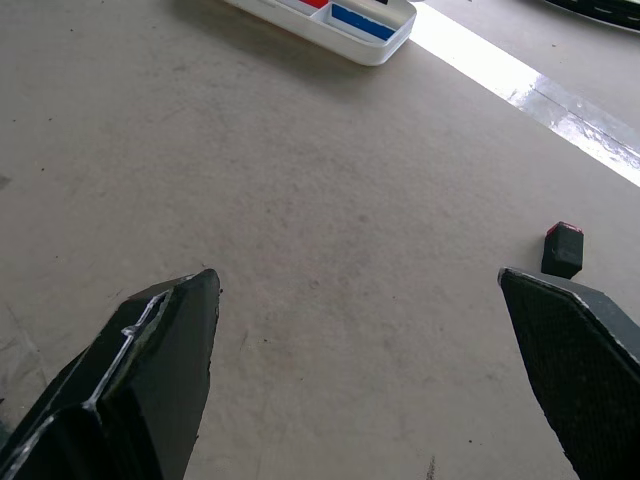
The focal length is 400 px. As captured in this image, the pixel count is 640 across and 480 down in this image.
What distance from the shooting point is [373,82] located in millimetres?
284

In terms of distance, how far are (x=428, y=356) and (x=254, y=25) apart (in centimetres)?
27.1

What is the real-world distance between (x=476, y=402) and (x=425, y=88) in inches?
8.55

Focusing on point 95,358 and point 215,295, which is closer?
point 95,358

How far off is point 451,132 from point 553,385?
0.220 meters

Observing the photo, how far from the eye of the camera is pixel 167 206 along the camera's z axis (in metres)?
0.215

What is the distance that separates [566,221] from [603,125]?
0.361 feet

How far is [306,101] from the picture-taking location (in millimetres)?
266

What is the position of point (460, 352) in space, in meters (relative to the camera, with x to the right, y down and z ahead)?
(0.070, 0.054, 0.189)

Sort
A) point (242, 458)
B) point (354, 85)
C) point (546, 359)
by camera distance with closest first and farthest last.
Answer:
point (546, 359) < point (242, 458) < point (354, 85)

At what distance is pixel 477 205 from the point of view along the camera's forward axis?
0.778 feet

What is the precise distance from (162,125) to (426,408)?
0.218m

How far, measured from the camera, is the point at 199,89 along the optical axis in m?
0.262

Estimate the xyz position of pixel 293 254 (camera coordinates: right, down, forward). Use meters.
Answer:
(-0.012, 0.007, 0.208)

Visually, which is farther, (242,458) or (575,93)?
(575,93)

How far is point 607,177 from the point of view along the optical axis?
26.0 centimetres

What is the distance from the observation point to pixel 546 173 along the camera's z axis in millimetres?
257

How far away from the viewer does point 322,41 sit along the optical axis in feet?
0.943

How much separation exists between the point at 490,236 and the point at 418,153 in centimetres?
7.0

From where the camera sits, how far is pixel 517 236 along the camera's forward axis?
0.746ft

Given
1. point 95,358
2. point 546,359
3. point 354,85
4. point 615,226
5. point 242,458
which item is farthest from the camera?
point 354,85

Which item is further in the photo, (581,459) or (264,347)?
(264,347)

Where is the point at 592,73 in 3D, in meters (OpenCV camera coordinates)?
(0.229, -0.140, 0.321)
